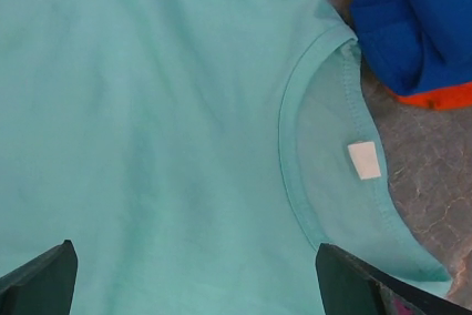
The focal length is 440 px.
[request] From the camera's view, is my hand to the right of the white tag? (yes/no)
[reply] no
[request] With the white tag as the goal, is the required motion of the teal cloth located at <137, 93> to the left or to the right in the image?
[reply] right
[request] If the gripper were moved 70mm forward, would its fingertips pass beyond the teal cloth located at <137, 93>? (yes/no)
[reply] no
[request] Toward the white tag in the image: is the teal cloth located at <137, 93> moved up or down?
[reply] down
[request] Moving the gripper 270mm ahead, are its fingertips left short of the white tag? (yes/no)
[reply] no
